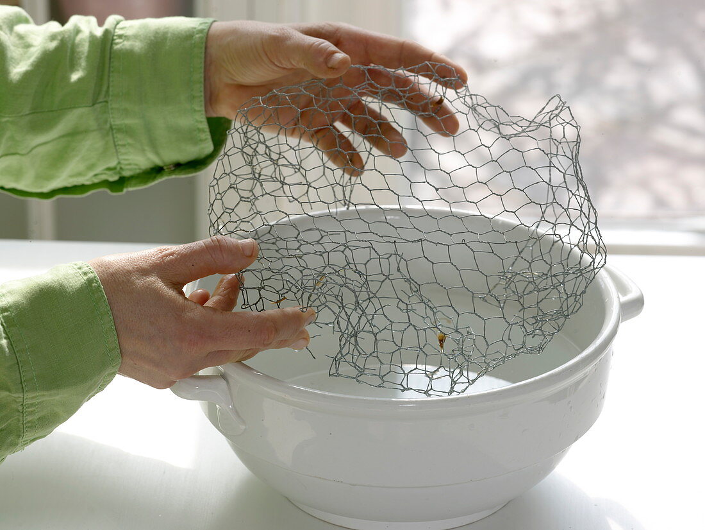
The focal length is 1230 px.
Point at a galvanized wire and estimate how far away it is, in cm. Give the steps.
Position in the image: (409, 224)
Edge pixels: (218, 162), (590, 280)
Size in pixels = √((590 − 218)² + (280 − 162)²) = 390 px
Physical size ≈ 25.1 cm
Distance = focal length × physical size ÷ size in pixels = 1230 × 25.1 ÷ 390 = 79.2 cm
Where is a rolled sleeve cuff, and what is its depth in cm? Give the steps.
Position in the image: (157, 93)
Edge pixels: (155, 167), (161, 18)
Size in pixels = √((161 − 155)² + (167 − 18)²) = 149 px
Physical size ≈ 10.2 cm
Distance = focal length × physical size ÷ size in pixels = 1230 × 10.2 ÷ 149 = 84.2 cm
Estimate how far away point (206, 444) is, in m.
0.73
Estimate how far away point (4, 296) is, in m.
0.65
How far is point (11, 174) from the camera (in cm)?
88.0
